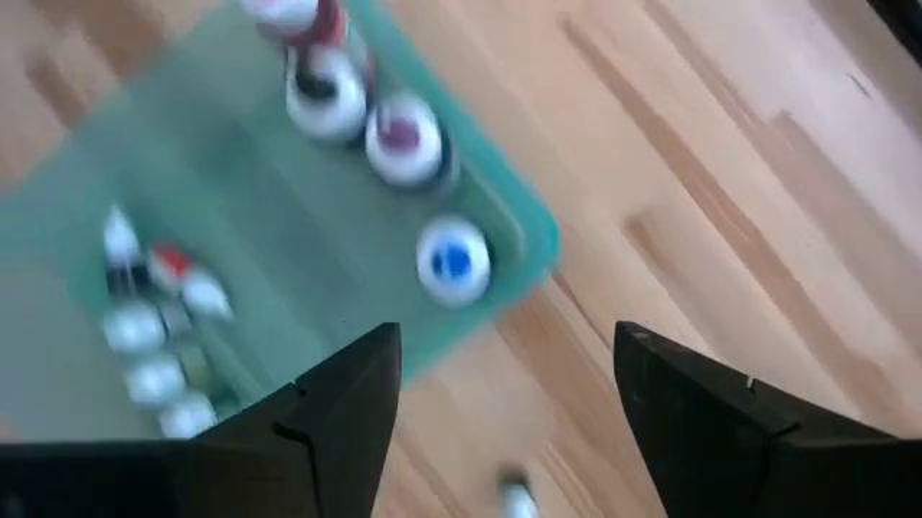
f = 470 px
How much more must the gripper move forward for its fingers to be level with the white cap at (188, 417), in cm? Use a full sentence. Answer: The axial distance from the jaws to the white cap at (188, 417) is 10.0cm.
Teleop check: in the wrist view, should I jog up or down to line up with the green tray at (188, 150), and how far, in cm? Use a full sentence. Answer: Viewed through the wrist-mounted camera, the green tray at (188, 150) is displaced vertically from the gripper's boresight by 2.1cm up.
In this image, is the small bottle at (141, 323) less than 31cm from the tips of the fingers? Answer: Yep.
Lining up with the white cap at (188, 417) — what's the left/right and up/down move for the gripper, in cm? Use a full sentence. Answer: In the plane at right angles to the fingers, the tool must move to align with the white cap at (188, 417) by 15.5cm left and 10.4cm down.
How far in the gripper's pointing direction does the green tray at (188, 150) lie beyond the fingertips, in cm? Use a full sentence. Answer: The gripper's remaining advance to be level with the green tray at (188, 150) is 18.4cm.
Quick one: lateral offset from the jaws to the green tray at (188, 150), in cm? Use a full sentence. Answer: The arm's lateral step to align the jaws with the green tray at (188, 150) is 17.6cm left.
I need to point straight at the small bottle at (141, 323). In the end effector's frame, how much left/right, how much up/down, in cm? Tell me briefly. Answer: You'd move 18.1cm left and 6.0cm down.
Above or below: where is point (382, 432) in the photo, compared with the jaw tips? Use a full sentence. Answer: In the photo, point (382, 432) is below the jaw tips.
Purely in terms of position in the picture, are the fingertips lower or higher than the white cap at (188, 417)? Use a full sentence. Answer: In the picture, the fingertips appear higher than the white cap at (188, 417).
